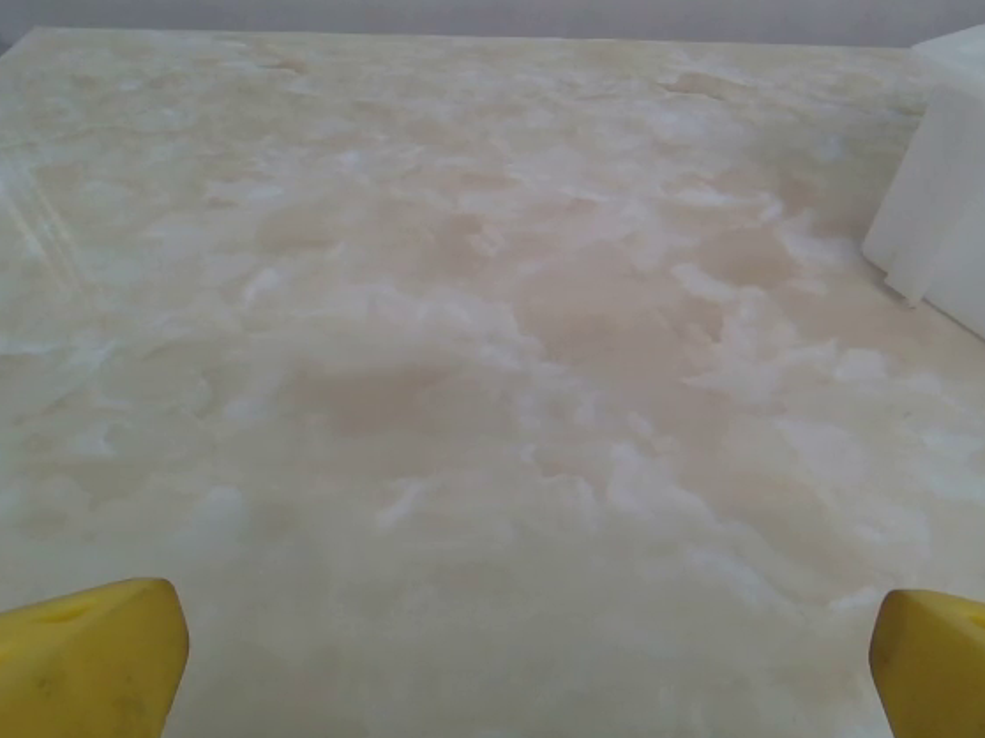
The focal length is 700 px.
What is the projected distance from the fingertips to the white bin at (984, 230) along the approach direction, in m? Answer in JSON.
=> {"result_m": 0.148}
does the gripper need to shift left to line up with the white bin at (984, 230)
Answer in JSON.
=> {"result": false}
